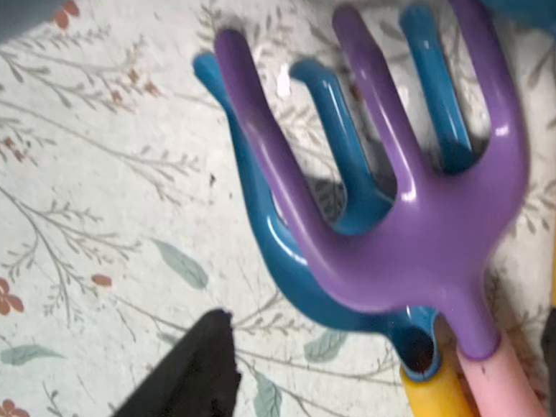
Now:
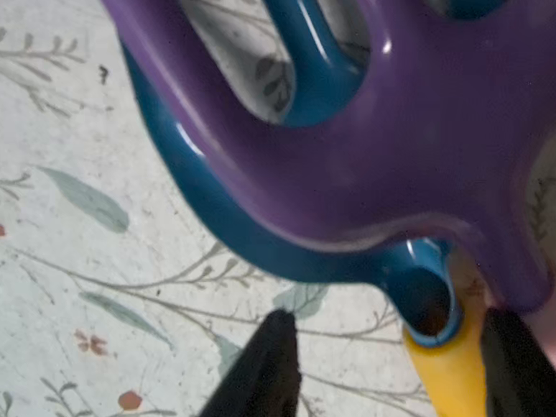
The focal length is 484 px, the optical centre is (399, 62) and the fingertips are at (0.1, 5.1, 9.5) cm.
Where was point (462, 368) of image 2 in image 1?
[440, 396]
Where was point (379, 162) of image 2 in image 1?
[400, 258]
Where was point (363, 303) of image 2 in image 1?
[370, 351]
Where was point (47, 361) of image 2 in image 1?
[117, 389]
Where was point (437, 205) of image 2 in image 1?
[429, 286]
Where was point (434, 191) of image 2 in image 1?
[430, 276]
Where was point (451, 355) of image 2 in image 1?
[433, 387]
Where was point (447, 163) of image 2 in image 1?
[438, 260]
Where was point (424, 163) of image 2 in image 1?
[425, 260]
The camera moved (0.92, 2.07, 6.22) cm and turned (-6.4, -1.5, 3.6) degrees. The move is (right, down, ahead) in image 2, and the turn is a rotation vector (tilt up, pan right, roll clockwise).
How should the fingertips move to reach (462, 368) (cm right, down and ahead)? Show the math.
Match in image 1: (440, 396)
Lens distortion: small, but non-square pixels can throw off triangulation
Depth by eye ~ 10.8 cm
Right of the camera ~ 1.4 cm
Down from the camera ~ 6.4 cm
Offset = (right, down, depth) - fingertips = (1.4, 6.4, 10.8) - (0.1, 5.1, 9.5) = (1.3, 1.3, 1.3) cm
Between the fingers? maybe
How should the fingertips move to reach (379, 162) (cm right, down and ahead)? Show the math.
Match in image 1: (400, 258)
Lens distortion: small
Corrected for the turn = (400, 258) rotated by (6.4, 1.5, -3.6) degrees = (423, 197)
Shift in x = 423 - 379 = 44 px
Pixels from centre = 423 - 399 = 24 px
Depth = (focal length * move right - pixels from centre * move ahead) / shift = (484 * 0.92 - 24 * 6.22) / 44 = (445.28 - 149.28) / 44 = 296 / 44 = 6.7 cm
Right of the camera = (x - centre x) * depth / focal length = (379 - 399) * 6.7 / 484 = -0.3 cm
Down from the camera = (y - centre y) * depth / focal length = (162 - 62) * 6.7 / 484 = 1.4 cm
Offset = (right, down, depth) - fingertips = (-0.3, 1.4, 6.7) - (0.1, 5.1, 9.5) = (-0.4, -3.7, -2.8) cm
Between the fingers? no
